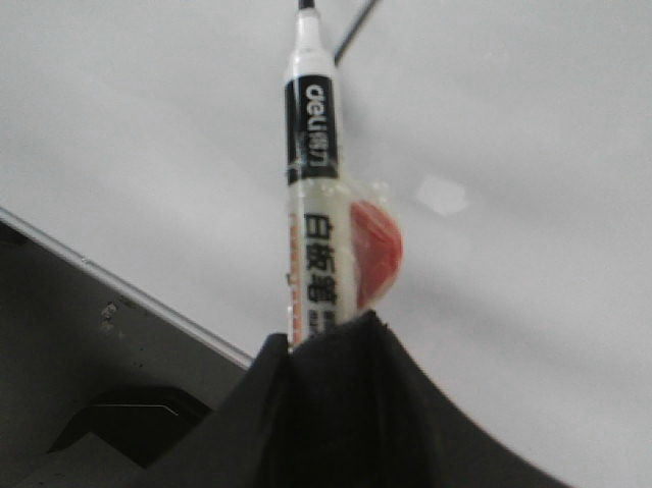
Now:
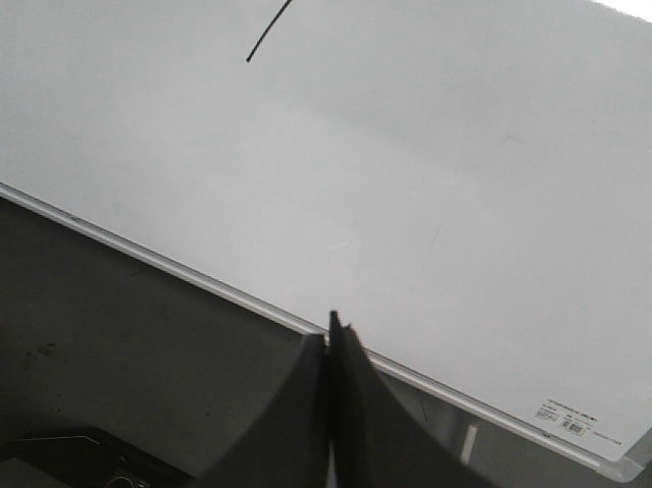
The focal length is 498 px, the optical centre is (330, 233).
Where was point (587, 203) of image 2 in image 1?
out of view
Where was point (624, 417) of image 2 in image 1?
out of view
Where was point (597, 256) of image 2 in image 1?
out of view
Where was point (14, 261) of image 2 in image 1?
hidden
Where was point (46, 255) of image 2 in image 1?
hidden
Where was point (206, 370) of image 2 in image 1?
hidden
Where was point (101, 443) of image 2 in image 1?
[181, 410]
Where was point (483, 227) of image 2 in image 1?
out of view
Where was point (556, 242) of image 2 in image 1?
out of view
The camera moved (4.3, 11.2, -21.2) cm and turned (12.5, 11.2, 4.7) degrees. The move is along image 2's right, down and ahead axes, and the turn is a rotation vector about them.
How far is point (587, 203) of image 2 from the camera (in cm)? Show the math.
In image 1: out of view, so can't triangulate
Estimated depth ≈ 37.6 cm
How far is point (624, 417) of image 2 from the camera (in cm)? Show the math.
In image 1: out of view, so can't triangulate
Estimated depth ≈ 45.1 cm
